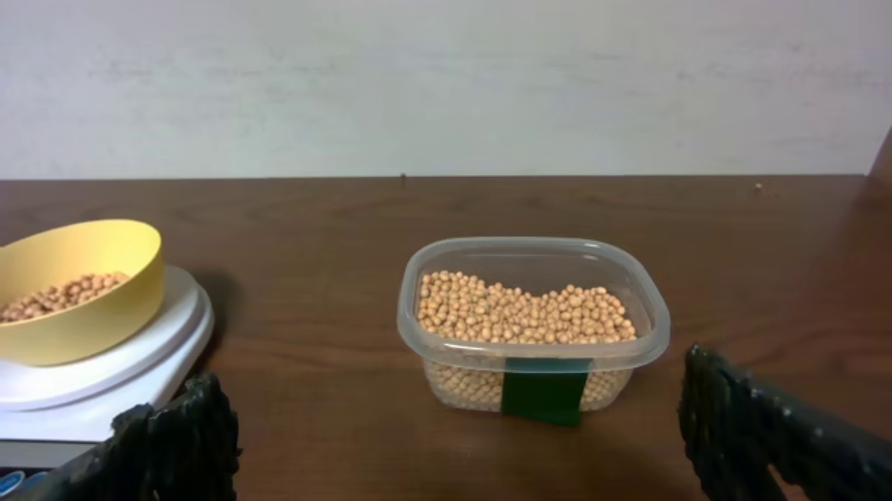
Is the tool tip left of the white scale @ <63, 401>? No.
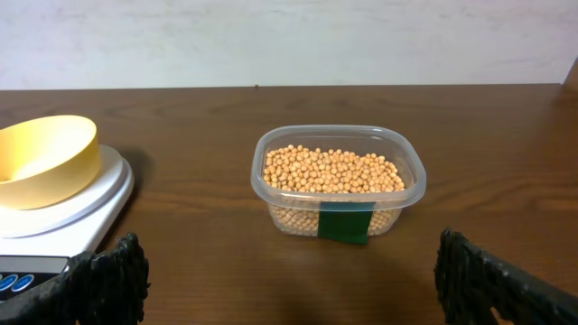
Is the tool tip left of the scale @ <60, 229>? No.
